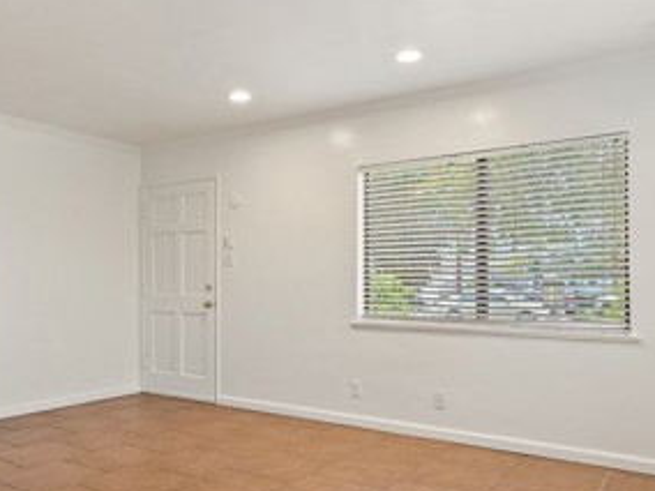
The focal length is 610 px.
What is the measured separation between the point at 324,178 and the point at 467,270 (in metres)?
1.39

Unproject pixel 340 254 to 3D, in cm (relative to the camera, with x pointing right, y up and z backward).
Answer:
(7, -9, -488)

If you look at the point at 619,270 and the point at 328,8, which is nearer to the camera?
the point at 328,8

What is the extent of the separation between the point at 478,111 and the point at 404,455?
2382 mm

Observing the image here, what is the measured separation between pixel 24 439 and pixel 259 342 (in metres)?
2.02

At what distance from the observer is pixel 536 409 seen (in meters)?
4.03

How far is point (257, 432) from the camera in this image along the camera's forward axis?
14.7 feet

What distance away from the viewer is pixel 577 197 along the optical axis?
4.01m

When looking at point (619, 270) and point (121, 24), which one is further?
point (619, 270)

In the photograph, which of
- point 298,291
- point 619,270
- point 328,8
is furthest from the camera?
point 298,291

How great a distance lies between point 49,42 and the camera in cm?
339

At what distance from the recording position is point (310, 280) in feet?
16.5

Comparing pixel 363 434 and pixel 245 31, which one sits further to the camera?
pixel 363 434

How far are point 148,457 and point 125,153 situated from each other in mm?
3292

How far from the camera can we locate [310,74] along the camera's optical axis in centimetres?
409

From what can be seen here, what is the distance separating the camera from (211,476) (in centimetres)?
345

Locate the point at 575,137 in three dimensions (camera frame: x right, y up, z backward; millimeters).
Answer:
(1519, 663, -4000)

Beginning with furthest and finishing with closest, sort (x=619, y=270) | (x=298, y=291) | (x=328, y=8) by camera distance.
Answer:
1. (x=298, y=291)
2. (x=619, y=270)
3. (x=328, y=8)

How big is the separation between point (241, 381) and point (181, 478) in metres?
1.96

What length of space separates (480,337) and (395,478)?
1.22 meters

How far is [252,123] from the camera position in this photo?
5.29 metres

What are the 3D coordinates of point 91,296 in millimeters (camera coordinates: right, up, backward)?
(-2268, -490, -5548)

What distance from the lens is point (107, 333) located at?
18.7 ft
